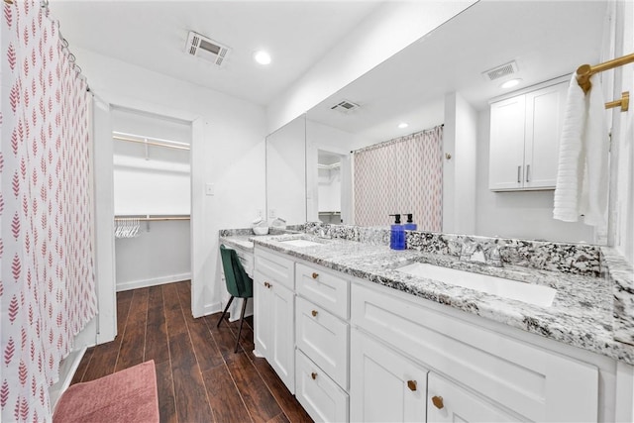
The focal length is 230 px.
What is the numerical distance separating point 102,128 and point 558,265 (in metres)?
3.05

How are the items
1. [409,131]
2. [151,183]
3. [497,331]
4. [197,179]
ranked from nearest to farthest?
[497,331] → [409,131] → [197,179] → [151,183]

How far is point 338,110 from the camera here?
1.85 meters

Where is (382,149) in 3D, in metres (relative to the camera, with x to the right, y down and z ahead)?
(0.45, -0.43, 1.55)

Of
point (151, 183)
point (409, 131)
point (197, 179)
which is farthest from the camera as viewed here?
point (151, 183)

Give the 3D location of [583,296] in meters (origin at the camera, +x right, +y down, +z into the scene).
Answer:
(0.72, 0.23, 0.61)

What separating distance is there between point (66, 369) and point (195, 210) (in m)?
1.41

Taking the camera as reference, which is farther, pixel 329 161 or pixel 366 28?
pixel 329 161

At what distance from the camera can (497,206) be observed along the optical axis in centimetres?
100

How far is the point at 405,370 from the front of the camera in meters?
0.73

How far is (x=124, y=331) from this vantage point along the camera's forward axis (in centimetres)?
206

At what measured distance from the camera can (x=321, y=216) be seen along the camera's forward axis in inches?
84.8

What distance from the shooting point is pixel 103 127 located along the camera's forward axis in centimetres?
191

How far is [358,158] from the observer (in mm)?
1735

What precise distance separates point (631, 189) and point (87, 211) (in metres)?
2.79

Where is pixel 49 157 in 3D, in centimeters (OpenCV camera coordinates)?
(-136, -28, 114)

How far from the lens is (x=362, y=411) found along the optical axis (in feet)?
2.93

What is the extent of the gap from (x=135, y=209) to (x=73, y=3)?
91.4 inches

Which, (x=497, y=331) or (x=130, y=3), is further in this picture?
(x=130, y=3)

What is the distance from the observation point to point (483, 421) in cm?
56

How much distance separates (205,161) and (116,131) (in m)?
1.59

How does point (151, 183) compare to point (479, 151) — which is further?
point (151, 183)

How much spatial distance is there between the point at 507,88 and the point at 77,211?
2597 millimetres
